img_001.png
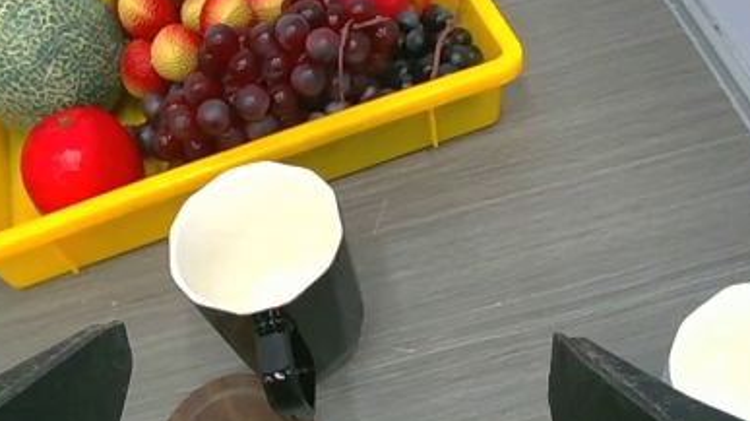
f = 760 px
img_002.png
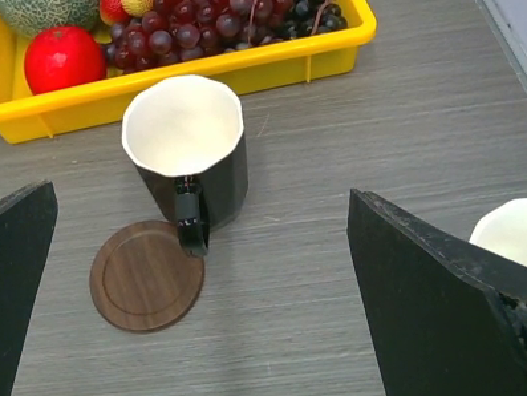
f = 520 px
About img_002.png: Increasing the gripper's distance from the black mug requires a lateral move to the right.
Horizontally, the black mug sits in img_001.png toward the left.
